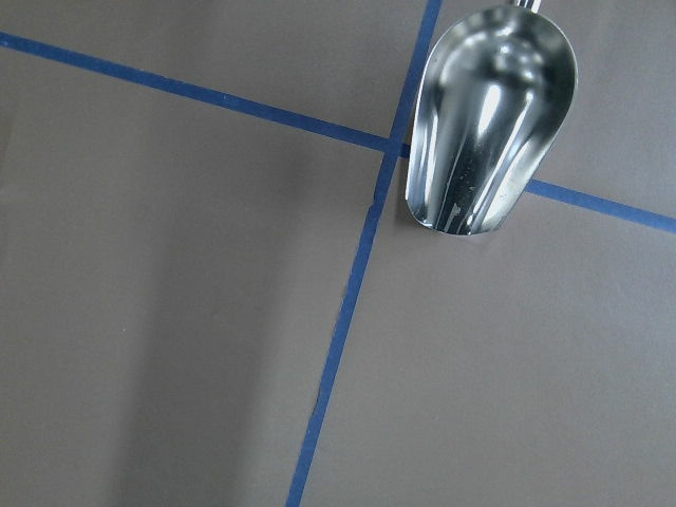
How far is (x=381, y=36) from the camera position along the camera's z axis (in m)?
0.35

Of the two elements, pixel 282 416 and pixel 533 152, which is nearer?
pixel 533 152

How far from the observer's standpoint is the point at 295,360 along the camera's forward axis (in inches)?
14.00

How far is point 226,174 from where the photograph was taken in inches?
13.85

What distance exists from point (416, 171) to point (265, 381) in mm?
185

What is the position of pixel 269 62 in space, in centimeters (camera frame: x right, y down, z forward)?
(-5.0, -13.5, 35.0)

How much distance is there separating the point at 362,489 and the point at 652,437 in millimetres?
217

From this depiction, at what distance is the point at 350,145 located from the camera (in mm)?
352

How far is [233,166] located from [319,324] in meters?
0.13

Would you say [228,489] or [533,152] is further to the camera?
[228,489]

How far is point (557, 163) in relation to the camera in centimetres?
35.3

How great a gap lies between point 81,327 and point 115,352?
0.03 metres

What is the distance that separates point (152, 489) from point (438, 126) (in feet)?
1.09

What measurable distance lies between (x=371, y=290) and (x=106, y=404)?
0.689 ft

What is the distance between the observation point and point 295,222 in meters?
0.35

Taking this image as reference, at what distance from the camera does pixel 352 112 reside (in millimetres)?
351

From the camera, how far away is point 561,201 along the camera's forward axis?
353 millimetres

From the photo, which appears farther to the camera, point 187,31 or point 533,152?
point 187,31

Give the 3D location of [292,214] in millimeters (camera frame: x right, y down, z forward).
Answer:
(-34, -27, 353)

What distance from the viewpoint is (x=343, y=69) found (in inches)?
13.79

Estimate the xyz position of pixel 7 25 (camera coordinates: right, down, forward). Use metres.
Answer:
(-0.238, -0.162, 0.348)
